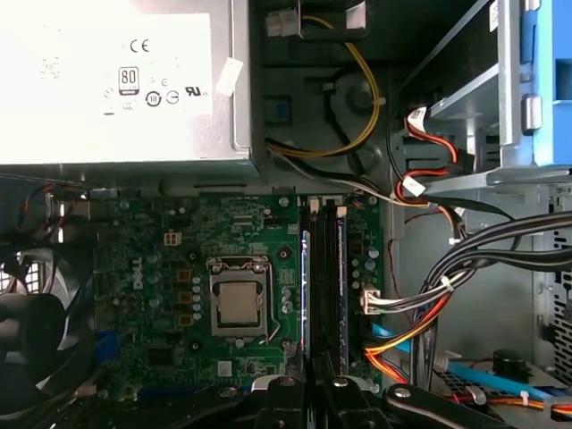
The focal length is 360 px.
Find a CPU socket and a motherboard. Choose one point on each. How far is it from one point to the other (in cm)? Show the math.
CPU socket: pixel (241, 279), depth ≈ 28.8 cm
Motherboard: pixel (199, 290), depth ≈ 29.1 cm
Difference in the image plane ≈ 3.6 cm
Depth difference = 29.1 - 28.8 = 0.3 cm
Distance = √(difference in the image plane² + depth difference²) = √(3.6² + 0.3²) = 3.6 cm
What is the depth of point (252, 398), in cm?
10.5
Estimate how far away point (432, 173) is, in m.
0.240
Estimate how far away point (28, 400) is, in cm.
19.0
